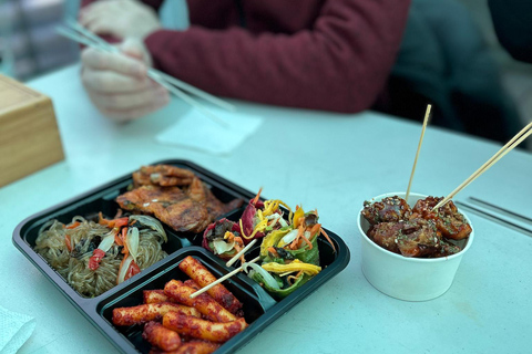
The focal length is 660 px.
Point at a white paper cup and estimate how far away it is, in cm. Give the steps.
Position in the image: (407, 268)
Opposite edges: (361, 249), (453, 279)
Size in the image = √((453 − 361)² + (279 − 249)²) = 97 px
Actual size ≈ 7.7 cm
Distance = focal length × actual size ÷ size in the image = 660 × 7.7 ÷ 97 = 52.4 cm
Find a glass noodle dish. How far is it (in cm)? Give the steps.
Position in the image: (101, 250)
Opposite edges: (40, 254), (166, 240)
Size in the image = √((166 − 40)² + (254 − 240)²) = 127 px
Actual size ≈ 10.8 cm
Distance = focal length × actual size ÷ size in the image = 660 × 10.8 ÷ 127 = 56.1 cm
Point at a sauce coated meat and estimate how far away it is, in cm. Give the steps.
Position in the image: (416, 227)
Opposite edges: (362, 215), (469, 233)
Size in the image = √((469 − 362)² + (233 − 215)²) = 109 px
Actual size ≈ 8.5 cm
Distance = focal length × actual size ÷ size in the image = 660 × 8.5 ÷ 109 = 51.5 cm
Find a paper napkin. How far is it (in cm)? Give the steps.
Position in the image: (211, 131)
Opposite edges: (156, 136), (259, 125)
Size in the image = √((259 − 156)² + (136 − 125)²) = 104 px
Actual size ≈ 12.3 cm
Distance = focal length × actual size ÷ size in the image = 660 × 12.3 ÷ 104 = 78.1 cm
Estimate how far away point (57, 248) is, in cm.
56.4
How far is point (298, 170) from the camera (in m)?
0.702
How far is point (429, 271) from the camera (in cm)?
51.4
